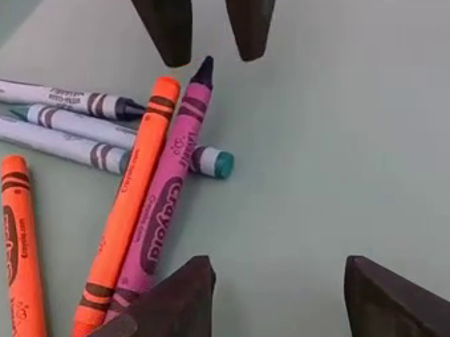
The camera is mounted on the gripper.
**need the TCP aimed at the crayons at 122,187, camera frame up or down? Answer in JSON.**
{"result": "up"}

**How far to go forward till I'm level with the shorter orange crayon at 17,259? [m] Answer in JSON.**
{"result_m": 0.017}

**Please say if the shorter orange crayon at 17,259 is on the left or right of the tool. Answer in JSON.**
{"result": "left"}

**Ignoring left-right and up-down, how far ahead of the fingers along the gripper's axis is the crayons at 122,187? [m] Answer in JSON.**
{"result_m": 0.027}

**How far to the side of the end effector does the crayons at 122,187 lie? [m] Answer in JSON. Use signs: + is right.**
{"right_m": -0.045}

